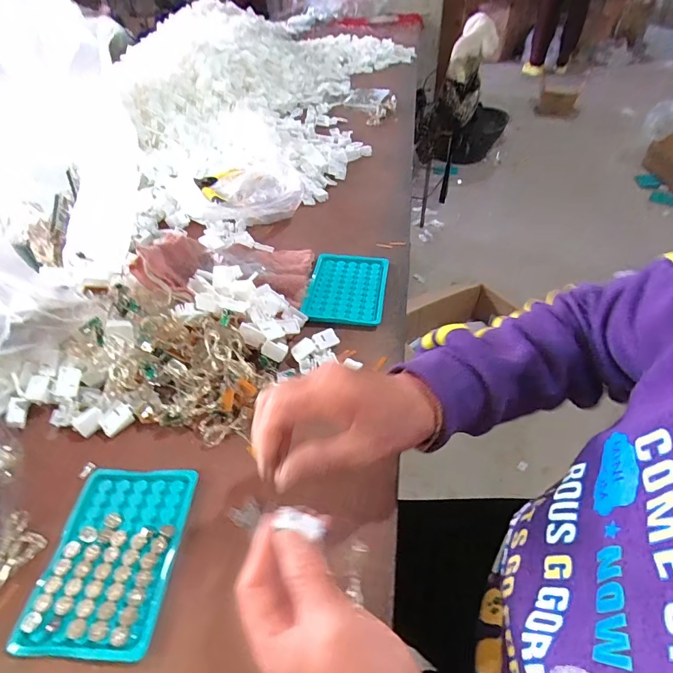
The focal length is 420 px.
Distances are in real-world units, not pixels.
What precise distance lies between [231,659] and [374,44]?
148.6 centimetres

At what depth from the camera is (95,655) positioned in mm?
275

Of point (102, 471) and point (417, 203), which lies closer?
point (102, 471)

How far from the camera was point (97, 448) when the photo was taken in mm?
391

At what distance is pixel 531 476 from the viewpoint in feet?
3.73

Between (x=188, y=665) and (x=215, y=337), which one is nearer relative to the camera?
(x=188, y=665)

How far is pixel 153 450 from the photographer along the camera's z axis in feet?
1.26

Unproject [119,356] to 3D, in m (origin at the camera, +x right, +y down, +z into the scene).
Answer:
(-0.215, 0.020, 0.415)

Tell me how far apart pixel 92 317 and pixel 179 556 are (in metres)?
0.26

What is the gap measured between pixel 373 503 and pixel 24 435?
34.3cm

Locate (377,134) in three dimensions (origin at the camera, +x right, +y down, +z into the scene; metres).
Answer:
(0.089, -0.440, 0.912)

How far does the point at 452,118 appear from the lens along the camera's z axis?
5.100 feet

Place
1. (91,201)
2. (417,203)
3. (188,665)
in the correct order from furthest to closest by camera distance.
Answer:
(417,203)
(91,201)
(188,665)

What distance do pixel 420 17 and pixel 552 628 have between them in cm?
201.3

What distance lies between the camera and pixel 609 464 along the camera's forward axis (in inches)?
9.43

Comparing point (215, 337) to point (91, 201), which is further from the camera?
point (91, 201)

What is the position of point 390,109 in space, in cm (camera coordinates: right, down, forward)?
(12.7, -54.0, 99.5)

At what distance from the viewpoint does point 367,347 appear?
0.47 m

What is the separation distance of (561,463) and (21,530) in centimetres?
118.6

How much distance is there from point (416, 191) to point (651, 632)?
2242mm

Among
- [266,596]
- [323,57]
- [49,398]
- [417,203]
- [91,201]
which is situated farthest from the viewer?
[417,203]

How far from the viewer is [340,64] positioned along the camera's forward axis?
4.048 ft

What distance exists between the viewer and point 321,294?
1.698 ft
